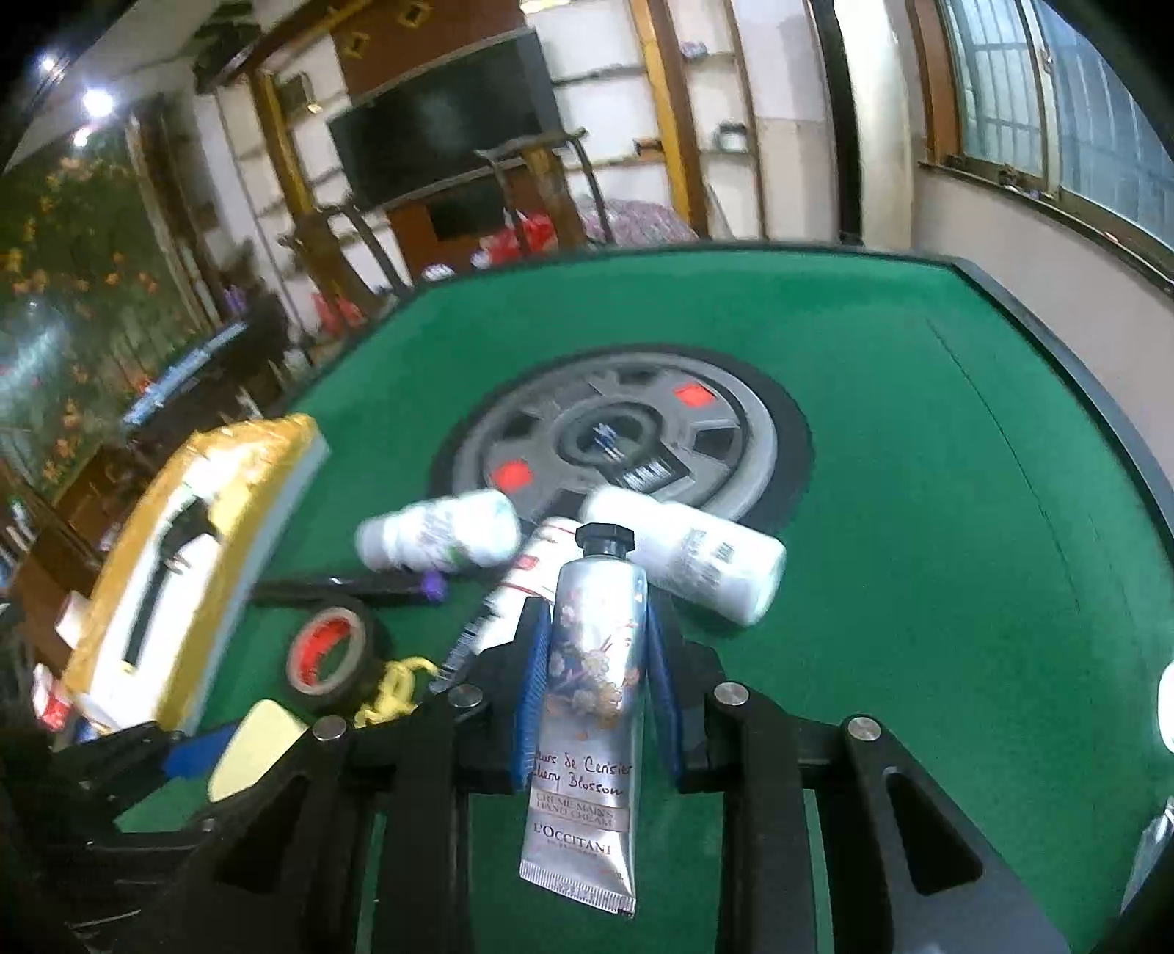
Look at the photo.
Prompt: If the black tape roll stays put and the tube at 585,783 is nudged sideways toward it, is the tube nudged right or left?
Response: Left

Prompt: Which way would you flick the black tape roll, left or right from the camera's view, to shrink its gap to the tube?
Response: Right

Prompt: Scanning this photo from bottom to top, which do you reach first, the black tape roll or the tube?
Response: The tube

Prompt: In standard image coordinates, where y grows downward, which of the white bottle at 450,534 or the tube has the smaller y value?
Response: The white bottle

